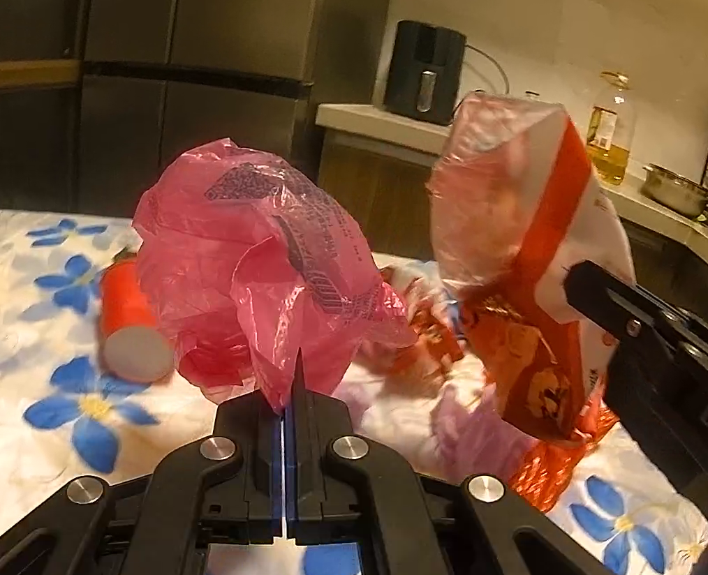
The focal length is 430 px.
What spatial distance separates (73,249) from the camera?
0.403 meters

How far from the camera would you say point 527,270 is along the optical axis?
0.164 metres

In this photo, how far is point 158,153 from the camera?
990mm

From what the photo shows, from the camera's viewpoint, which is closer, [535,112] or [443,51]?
[535,112]

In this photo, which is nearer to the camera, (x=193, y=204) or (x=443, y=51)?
(x=193, y=204)

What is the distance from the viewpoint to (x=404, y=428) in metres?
0.309

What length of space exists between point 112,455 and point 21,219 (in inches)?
16.40

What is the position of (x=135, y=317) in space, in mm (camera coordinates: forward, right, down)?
(257, -142, 22)

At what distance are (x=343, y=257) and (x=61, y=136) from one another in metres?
1.398

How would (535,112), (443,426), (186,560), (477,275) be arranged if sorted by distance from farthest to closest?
(443,426), (477,275), (535,112), (186,560)

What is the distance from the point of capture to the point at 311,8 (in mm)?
761

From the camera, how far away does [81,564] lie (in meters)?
0.047

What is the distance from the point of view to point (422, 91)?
1.140 m

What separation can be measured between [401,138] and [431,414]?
765 millimetres

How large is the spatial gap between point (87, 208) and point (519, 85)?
4.882 feet

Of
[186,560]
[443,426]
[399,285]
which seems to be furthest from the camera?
[399,285]

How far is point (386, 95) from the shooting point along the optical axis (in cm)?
124.3

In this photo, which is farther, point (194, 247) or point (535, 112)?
point (535, 112)

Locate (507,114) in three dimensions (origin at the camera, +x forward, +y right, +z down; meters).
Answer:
(0.153, 0.063, -0.066)

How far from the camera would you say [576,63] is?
121.3 centimetres

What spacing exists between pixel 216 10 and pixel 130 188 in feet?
1.784

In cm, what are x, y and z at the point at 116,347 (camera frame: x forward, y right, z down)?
(25.3, -15.5, 4.2)

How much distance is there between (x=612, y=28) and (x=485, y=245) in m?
1.563
